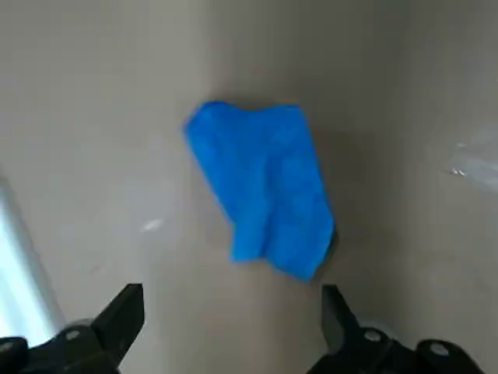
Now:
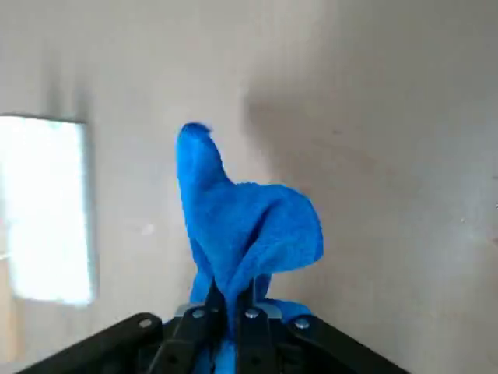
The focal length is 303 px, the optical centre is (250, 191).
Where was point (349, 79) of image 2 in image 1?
[223, 55]
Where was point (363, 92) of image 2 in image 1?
[244, 66]
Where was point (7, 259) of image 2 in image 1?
out of view
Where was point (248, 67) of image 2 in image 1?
[100, 76]
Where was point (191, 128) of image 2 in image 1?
moved
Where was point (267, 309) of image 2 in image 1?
on the gripper
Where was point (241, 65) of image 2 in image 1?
[91, 77]
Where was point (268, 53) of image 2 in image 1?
[117, 53]
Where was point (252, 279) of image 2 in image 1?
on the gripper
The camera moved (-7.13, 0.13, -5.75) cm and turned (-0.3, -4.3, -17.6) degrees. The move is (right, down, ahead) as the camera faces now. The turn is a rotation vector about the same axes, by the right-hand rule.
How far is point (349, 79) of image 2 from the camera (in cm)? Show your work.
In image 1: (223, 55)
Lens distortion: small
Without the rotation = (223, 55) rotated by (0.3, 4.3, 17.6) degrees = (288, 55)
Parallax in x = 288 - 349 = -61 px
Pixels from centre = 288 - 250 = 38 px
Depth = (focal length × move right - pixels from centre × move ahead) / parallax = (303 × (-7.13) - 38 × (-5.75)) / (-61) = (-2160.39 - (-218.5)) / (-61) = -1941.89 / (-61) = 31.8 cm
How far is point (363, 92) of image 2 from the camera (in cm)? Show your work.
In image 1: (244, 66)
Lens distortion: small
Without the rotation = (244, 66) rotated by (0.3, 4.3, 17.6) degrees = (305, 71)
Parallax in x = 305 - 363 = -58 px
Pixels from centre = 305 - 250 = 55 px
Depth = (focal length × move right - pixels from centre × move ahead) / parallax = (303 × (-7.13) - 55 × (-5.75)) / (-58) = (-2160.39 - (-316.25)) / (-58) = -1844.14 / (-58) = 31.8 cm
